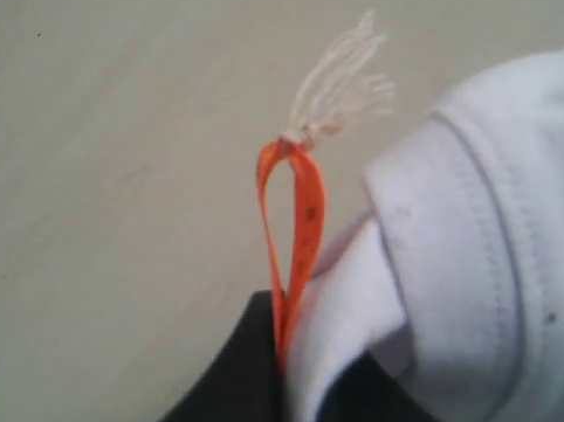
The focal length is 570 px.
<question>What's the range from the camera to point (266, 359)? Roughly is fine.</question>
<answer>89 mm</answer>
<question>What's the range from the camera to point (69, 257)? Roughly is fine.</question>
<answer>256 mm</answer>
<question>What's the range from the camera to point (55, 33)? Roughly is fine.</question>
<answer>278 mm</answer>
